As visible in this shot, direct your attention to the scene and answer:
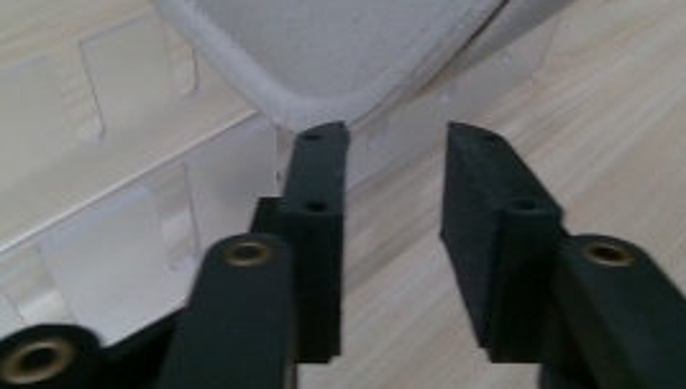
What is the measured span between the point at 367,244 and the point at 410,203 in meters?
0.027

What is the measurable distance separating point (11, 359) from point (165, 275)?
0.106 metres

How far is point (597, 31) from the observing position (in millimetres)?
298

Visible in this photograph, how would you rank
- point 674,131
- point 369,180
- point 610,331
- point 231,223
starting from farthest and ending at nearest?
point 674,131 → point 369,180 → point 231,223 → point 610,331

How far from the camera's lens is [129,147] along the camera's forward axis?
0.213 meters

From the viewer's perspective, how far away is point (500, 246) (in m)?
0.083

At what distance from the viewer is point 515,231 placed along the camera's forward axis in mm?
82

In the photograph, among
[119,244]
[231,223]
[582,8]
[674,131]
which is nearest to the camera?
[119,244]

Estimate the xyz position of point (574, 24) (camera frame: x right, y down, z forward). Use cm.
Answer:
(12.9, -9.5, 30.2)

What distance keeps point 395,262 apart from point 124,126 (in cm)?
11.3

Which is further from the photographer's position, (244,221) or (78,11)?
(78,11)

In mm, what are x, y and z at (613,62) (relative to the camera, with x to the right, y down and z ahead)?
(141, -69, 283)

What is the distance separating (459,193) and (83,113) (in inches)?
5.72

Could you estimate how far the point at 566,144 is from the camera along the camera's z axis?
0.812ft

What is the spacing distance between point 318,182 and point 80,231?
0.071 m

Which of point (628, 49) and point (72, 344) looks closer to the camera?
point (72, 344)

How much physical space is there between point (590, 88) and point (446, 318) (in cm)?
14.9

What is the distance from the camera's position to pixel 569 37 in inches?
11.57

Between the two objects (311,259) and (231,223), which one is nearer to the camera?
(311,259)

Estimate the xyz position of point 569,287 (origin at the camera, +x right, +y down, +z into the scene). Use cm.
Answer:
(3.1, 1.3, 7.5)

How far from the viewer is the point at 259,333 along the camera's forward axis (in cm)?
6.3

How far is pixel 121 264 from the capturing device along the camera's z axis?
0.150m

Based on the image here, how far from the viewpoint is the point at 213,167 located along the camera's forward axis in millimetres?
150
